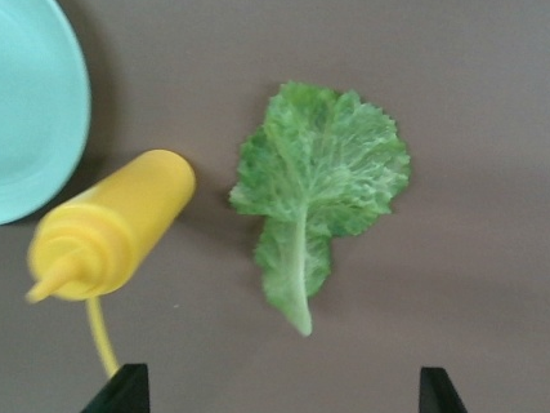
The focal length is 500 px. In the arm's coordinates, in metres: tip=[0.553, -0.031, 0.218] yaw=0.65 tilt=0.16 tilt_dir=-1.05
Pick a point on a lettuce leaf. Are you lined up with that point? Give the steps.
Lettuce leaf: at (316, 187)
Going straight down, the gripper lands at: (308, 212)
Error right in the image ≈ 0.006 m
Error up in the image ≈ 0.017 m
Image right, in the arm's axes = (cos(yaw), sin(yaw)) = (cos(0.65), sin(0.65)) = (0.796, 0.605)
Image up, in the arm's axes = (-sin(yaw), cos(yaw)) = (-0.605, 0.796)
Move = error right · image right + error up · image up = 0.006 · (0.796, 0.605) + 0.017 · (-0.605, 0.796) = (-0.006, 0.017) m
New position = tip + move = (0.553, -0.031) + (-0.006, 0.017) = (0.547, -0.014) m
Length of the move = √((-0.006)² + 0.017²) = 0.018 m
Lined up (within 0.02 m)? 0.018 < 0.02, so yes
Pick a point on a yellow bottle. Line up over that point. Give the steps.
Yellow bottle: at (112, 229)
Going straight down, the gripper lands at: (308, 212)
Error right in the image ≈ -0.085 m
Error up in the image ≈ 0.028 m, ignoring height (the point only appears below the landing spot because of the viewpoint)
Image right, in the arm's axes = (cos(yaw), sin(yaw)) = (cos(0.65), sin(0.65)) = (0.796, 0.605)
Image up, in the arm's axes = (-sin(yaw), cos(yaw)) = (-0.605, 0.796)
Move = error right · image right + error up · image up = -0.085 · (0.796, 0.605) + 0.028 · (-0.605, 0.796) = (-0.085, -0.029) m
New position = tip + move = (0.553, -0.031) + (-0.085, -0.029) = (0.468, -0.060) m
Length of the move = √((-0.085)² + (-0.029)²) = 0.090 m
Lined up to begin with (within 0.02 m)? 0.090 ≥ 0.02, so no
